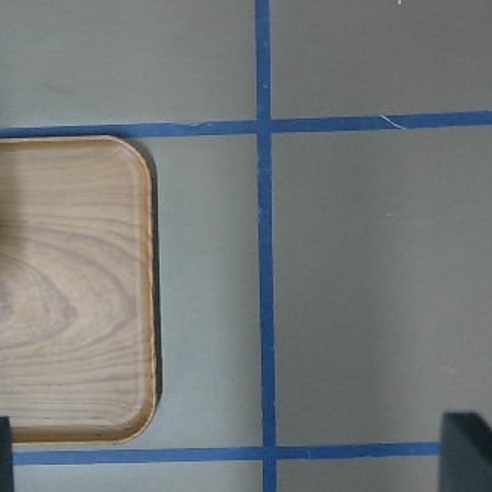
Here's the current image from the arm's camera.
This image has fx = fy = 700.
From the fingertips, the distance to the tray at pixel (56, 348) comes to 14.8 in.
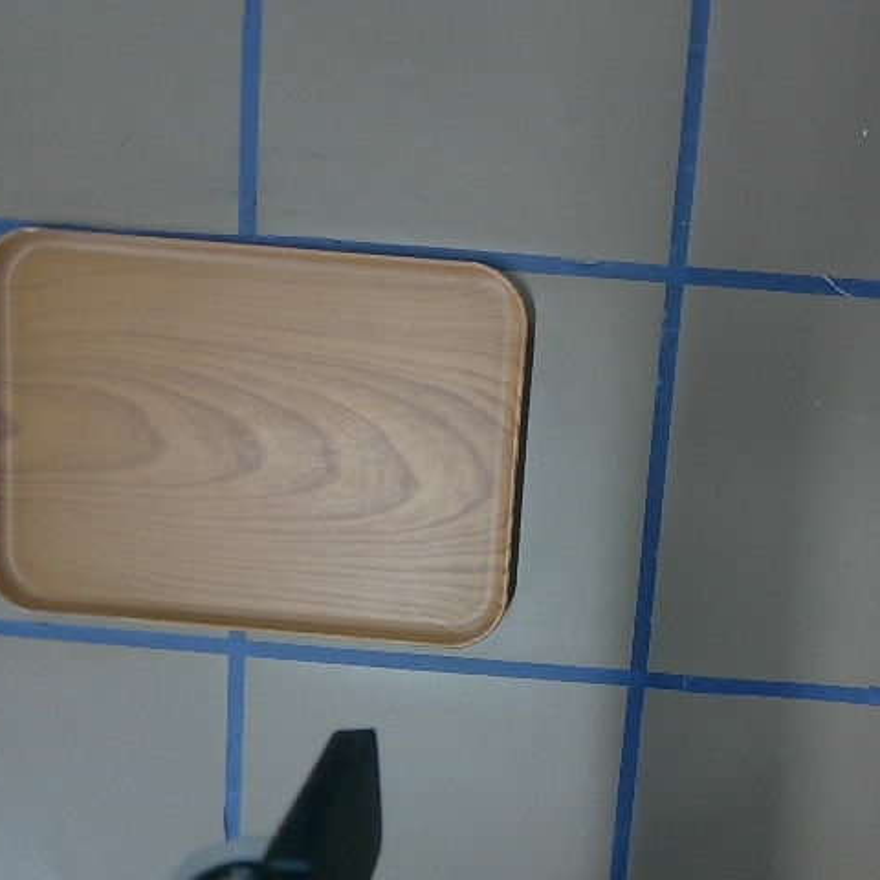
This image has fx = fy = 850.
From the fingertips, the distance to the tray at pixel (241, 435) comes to 15.7 in.
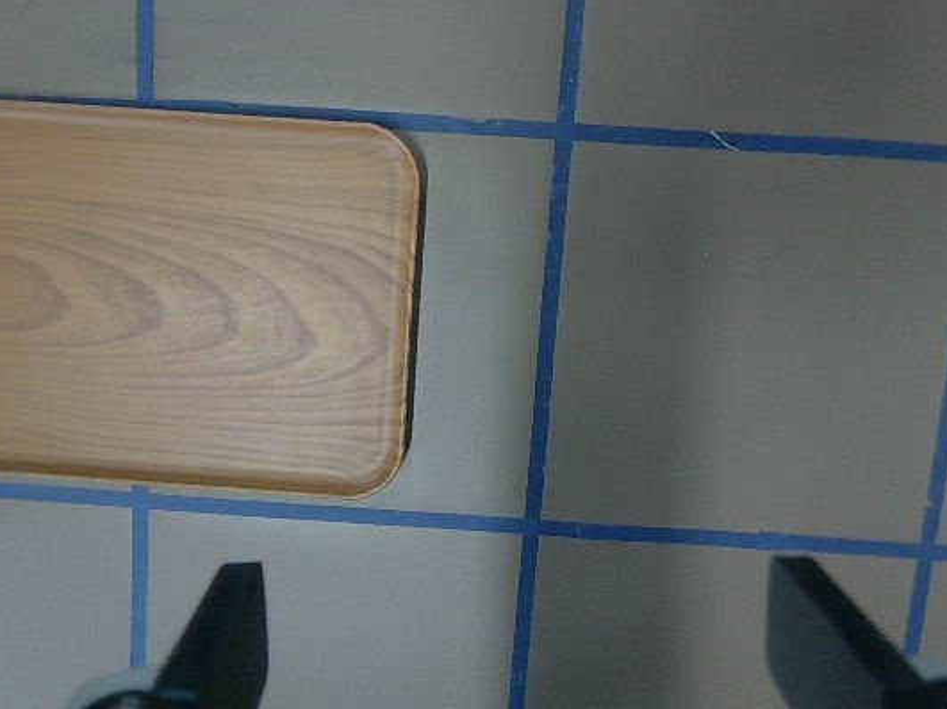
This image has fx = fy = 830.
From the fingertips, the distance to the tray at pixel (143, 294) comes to 15.4 in.
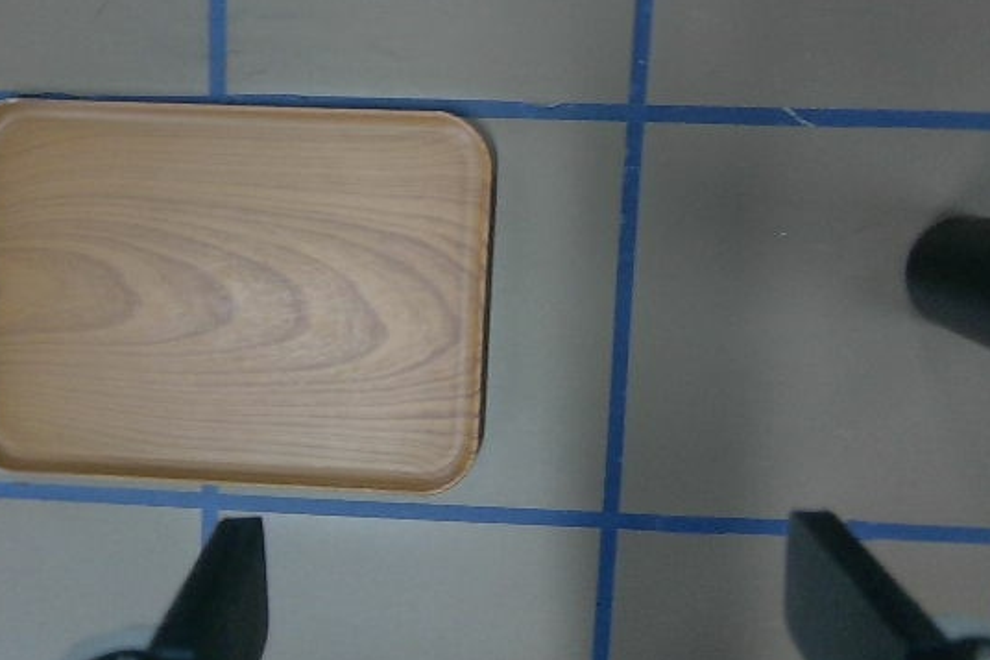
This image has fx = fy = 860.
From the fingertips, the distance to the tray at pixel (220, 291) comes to 15.1 in.
